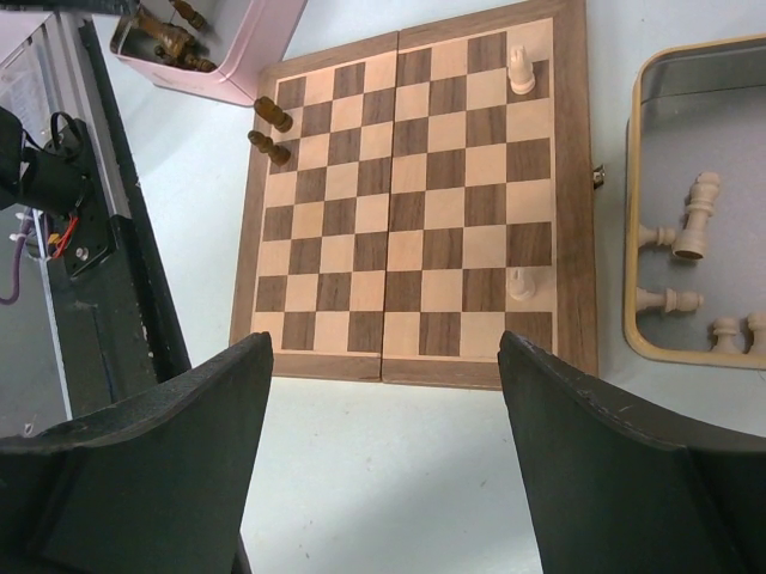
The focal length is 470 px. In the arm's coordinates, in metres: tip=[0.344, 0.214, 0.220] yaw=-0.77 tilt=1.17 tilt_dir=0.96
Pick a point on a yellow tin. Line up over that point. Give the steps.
Yellow tin: pixel (631, 215)
Going straight down, the gripper lands at: (482, 376)
Error right in the image ≈ 0.096 m
Error up in the image ≈ 0.086 m
Image right, in the arm's axes = (cos(yaw), sin(yaw)) = (cos(-0.77), sin(-0.77)) = (0.718, -0.696)
Image up, in the arm's axes = (-sin(yaw), cos(yaw)) = (0.696, 0.718)
Move = error right * image right + error up * image up = 0.096 * (0.718, -0.696) + 0.086 * (0.696, 0.718) = (0.129, -0.005) m
Goal = tip + move = (0.344, 0.214) + (0.129, -0.005) = (0.473, 0.209) m
Distance to move = sqrt(0.129^2 + (-0.005)^2) = 0.129 m
Lined up to begin with (within 0.02 m)? 0.129 >= 0.02, so no
